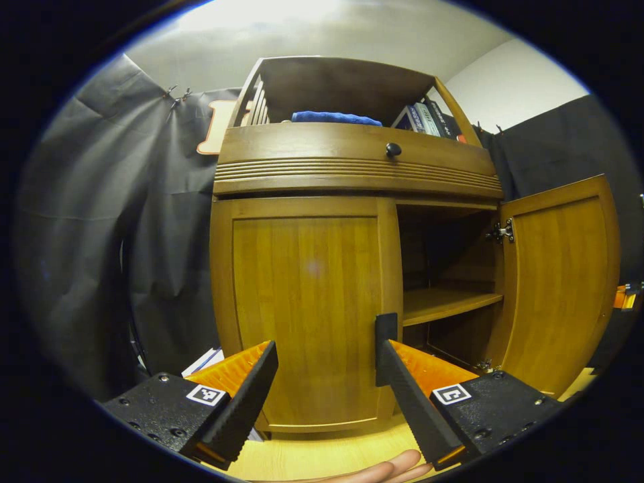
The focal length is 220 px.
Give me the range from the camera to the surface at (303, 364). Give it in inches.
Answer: 10.5 in.
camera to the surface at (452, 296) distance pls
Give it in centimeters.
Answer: 42.1 cm.
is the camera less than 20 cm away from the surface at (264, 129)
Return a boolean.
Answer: False
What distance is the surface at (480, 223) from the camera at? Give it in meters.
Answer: 0.405 m.
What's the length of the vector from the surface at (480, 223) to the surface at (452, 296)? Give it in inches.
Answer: 8.2 in.
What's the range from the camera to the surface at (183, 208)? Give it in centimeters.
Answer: 60.4 cm.
